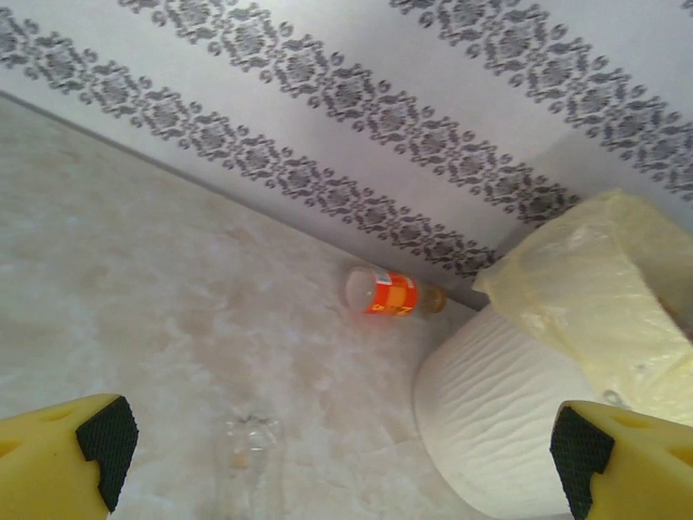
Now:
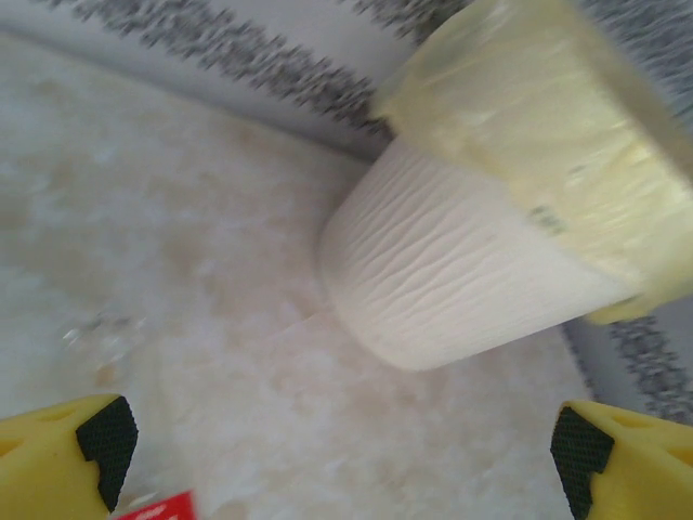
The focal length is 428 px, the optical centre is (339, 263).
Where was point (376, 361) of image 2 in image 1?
[456, 498]
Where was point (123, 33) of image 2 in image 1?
[293, 197]
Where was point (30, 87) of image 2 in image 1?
[227, 232]
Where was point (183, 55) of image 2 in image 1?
[331, 214]
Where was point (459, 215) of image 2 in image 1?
[541, 382]
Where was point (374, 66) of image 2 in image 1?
[481, 232]
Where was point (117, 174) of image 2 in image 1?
[271, 301]
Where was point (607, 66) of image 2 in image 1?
out of view
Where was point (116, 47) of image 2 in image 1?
[286, 205]
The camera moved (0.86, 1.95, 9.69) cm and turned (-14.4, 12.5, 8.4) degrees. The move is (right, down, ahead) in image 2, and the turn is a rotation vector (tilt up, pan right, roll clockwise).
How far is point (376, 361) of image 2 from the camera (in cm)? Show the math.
Match in image 1: (456, 498)
Lens distortion: small
Corrected for the turn = (456, 498) rotated by (14.4, -12.5, -8.4) degrees = (375, 356)
Disparity in y = 356 - 361 = -5 px, too small to triangulate
Estimated depth ≈ 44.2 cm
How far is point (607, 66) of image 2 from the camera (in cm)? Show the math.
Match in image 1: out of view, so can't triangulate
Estimated depth ≈ 41.4 cm
